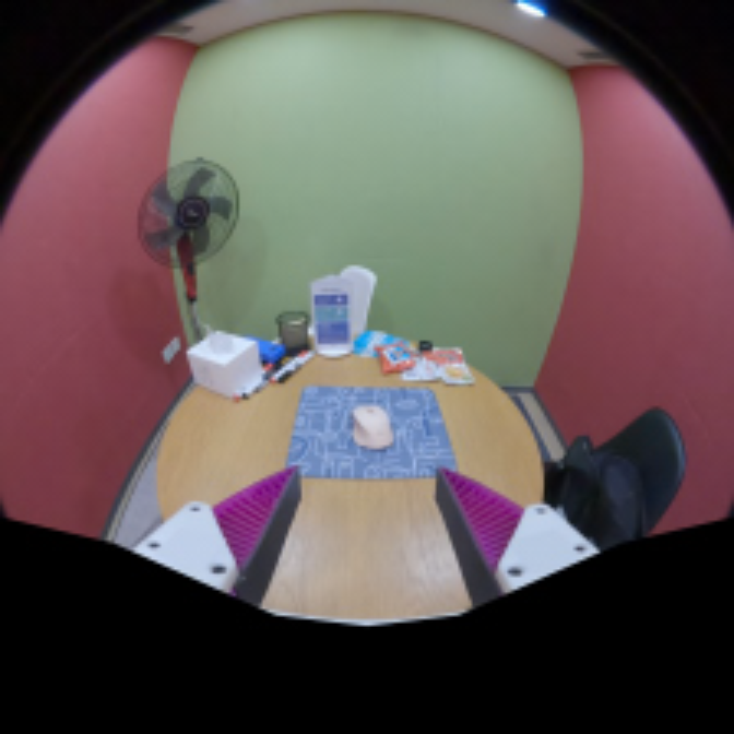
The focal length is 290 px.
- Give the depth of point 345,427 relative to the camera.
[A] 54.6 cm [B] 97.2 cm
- [A] 54.6 cm
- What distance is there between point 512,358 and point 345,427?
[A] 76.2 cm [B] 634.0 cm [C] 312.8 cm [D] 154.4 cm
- [D] 154.4 cm
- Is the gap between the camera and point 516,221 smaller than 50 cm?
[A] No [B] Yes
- [A] No
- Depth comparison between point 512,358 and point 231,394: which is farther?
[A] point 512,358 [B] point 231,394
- [A] point 512,358
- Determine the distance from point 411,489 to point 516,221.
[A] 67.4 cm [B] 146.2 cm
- [B] 146.2 cm
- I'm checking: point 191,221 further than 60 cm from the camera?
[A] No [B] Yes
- [B] Yes
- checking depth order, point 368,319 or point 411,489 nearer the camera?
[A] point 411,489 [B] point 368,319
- [A] point 411,489
